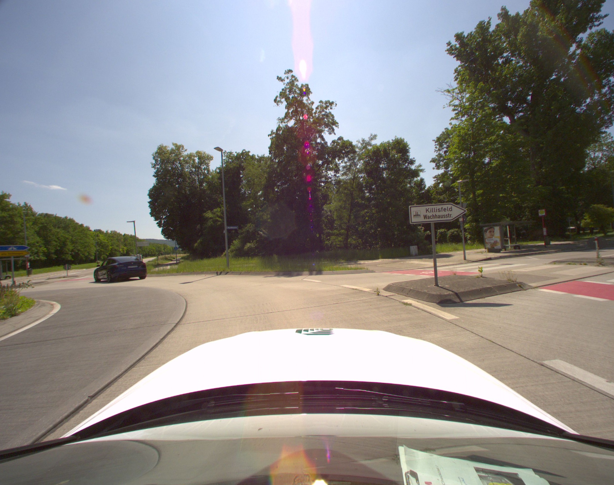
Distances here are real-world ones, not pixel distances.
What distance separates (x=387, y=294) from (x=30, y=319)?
28.1ft

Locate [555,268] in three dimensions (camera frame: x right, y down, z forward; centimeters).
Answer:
(965, 107, 907)

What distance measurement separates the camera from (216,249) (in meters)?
37.7

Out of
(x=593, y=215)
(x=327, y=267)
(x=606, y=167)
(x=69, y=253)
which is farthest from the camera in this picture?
(x=69, y=253)

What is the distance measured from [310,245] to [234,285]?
16.1 meters

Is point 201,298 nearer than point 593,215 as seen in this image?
Yes

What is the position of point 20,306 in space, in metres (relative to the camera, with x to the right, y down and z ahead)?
(-6.86, 1.52, 5.42)

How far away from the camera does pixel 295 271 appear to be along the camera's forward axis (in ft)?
42.3

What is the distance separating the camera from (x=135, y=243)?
72.7 ft

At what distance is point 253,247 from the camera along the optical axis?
26.1 metres

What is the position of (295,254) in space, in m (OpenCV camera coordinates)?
(-1.60, 1.43, 23.97)

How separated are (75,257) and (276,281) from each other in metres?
96.7

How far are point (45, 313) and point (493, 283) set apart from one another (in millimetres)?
11661

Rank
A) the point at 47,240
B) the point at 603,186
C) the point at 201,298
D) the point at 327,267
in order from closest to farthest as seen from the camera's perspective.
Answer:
the point at 201,298, the point at 327,267, the point at 603,186, the point at 47,240

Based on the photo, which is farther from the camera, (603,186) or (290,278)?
(603,186)

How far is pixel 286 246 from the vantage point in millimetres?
26855

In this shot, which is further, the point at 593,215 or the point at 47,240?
the point at 47,240

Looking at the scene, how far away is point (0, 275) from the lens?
2477cm

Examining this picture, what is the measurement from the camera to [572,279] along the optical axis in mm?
7091

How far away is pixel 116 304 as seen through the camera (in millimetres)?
6679

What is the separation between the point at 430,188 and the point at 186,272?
44.2 m

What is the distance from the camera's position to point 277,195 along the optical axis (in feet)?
86.5

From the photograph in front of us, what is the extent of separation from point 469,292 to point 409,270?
6647mm
